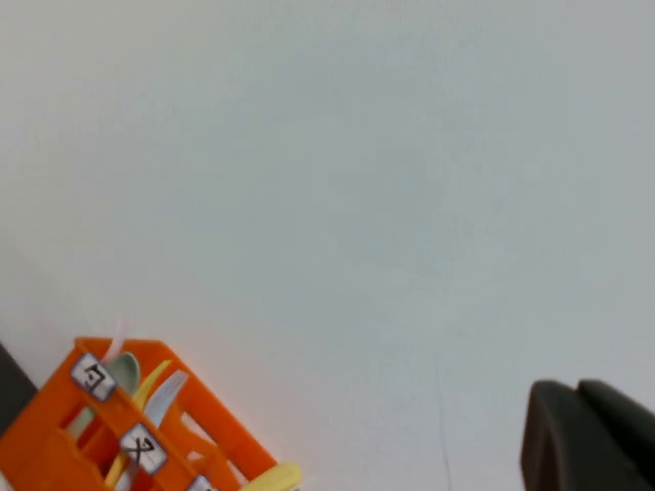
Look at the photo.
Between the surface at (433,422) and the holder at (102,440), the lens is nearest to the holder at (102,440).
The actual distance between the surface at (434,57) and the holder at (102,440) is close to 17.9 inches.
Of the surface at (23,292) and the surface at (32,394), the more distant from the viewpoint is the surface at (23,292).
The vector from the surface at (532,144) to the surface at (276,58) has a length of 10.6 inches.
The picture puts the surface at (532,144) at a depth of 23.1 inches.
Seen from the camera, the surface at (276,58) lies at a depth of 25.3 inches.
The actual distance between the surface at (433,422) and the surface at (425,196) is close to 8.6 inches.
